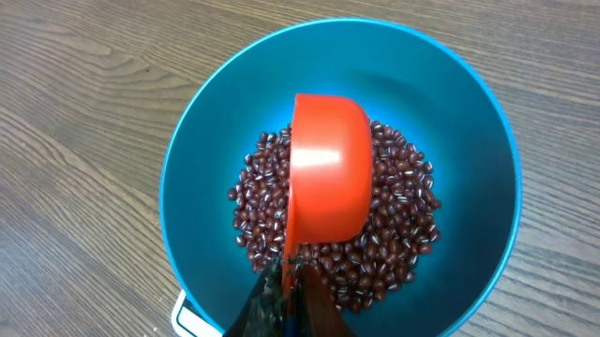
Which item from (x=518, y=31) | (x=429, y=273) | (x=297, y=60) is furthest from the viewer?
(x=518, y=31)

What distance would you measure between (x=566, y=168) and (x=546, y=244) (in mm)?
55

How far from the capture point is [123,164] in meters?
0.302

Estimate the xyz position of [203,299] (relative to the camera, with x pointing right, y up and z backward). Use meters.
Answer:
(-0.043, -0.062, -0.141)

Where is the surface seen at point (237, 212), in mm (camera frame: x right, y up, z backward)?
(-39, -30, -197)

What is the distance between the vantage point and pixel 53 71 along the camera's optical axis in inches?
14.60

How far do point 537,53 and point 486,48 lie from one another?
36mm

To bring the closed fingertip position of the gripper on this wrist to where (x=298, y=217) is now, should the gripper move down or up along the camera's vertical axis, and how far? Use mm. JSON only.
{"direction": "up", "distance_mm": 17}

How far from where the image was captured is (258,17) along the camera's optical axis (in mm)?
314

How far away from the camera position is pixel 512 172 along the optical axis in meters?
0.119

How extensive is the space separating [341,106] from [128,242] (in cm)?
25.1

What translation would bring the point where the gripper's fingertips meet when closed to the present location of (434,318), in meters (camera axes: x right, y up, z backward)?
(0.056, -0.027, -0.028)

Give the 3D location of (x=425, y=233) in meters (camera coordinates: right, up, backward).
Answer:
(0.072, -0.038, -0.171)

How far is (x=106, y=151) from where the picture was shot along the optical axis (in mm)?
313

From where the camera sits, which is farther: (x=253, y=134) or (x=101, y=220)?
(x=101, y=220)

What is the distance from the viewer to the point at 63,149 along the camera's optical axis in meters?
0.329

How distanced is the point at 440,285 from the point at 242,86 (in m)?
0.150

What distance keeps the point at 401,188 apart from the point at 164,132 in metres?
0.233

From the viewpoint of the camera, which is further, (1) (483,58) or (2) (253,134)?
(1) (483,58)

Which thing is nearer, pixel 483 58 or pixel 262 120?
pixel 262 120

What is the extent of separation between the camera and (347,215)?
10.5 cm

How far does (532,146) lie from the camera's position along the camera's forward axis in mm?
214

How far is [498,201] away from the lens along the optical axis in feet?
0.418

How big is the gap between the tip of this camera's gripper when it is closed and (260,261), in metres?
0.091

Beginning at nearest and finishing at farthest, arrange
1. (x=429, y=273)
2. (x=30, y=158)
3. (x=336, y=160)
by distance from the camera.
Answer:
(x=336, y=160) → (x=429, y=273) → (x=30, y=158)

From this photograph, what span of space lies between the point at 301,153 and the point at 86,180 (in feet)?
0.983

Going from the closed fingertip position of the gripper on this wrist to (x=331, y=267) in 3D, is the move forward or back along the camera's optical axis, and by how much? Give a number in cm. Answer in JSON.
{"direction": "forward", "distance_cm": 7.5}
